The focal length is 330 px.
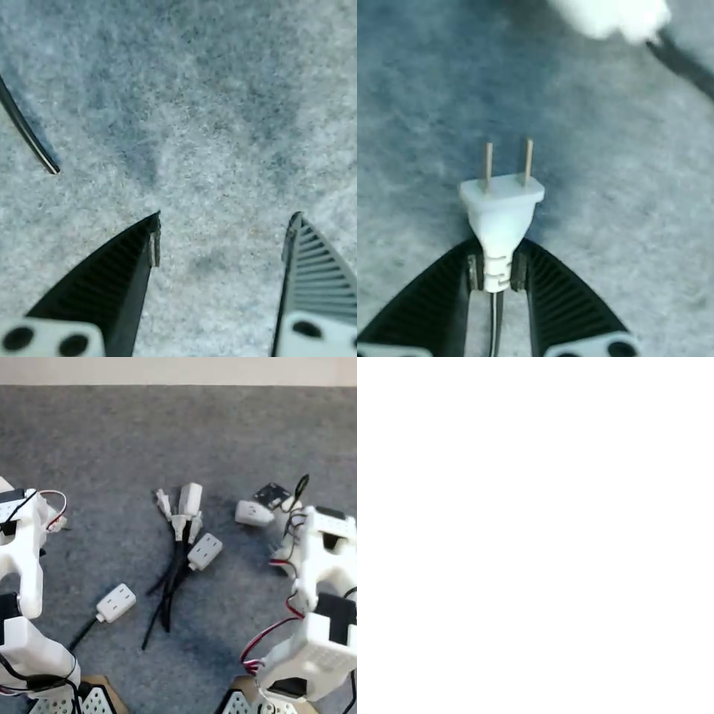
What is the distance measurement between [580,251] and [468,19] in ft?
0.29

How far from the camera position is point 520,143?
0.11 metres

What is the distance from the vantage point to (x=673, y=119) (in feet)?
0.37

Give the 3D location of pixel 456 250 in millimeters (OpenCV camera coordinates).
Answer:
(-28, 25, 116)

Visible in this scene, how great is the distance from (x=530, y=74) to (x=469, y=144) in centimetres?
2.9

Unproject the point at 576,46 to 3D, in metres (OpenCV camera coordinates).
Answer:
(0.012, -0.039, 0.100)

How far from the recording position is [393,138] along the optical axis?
4.14 inches

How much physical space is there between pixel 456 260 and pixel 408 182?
0.03m

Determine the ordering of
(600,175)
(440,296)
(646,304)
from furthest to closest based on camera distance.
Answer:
(646,304) > (600,175) > (440,296)

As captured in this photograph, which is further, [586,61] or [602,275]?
[602,275]

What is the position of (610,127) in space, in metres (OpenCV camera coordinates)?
(0.024, -0.017, 0.111)

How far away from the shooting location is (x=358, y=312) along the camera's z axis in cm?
12.9

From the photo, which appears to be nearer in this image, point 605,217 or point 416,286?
point 416,286

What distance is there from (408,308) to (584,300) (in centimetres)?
4.7

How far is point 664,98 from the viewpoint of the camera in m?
0.11

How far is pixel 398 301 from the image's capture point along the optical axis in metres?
0.09

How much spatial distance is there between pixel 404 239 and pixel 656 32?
107 millimetres

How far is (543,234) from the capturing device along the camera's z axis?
12.3cm

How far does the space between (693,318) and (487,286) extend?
0.299 ft

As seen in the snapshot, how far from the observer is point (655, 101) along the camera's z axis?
0.11 metres

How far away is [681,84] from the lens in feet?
0.35

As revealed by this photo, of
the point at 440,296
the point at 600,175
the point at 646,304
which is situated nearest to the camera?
the point at 440,296

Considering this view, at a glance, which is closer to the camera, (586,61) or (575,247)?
(586,61)
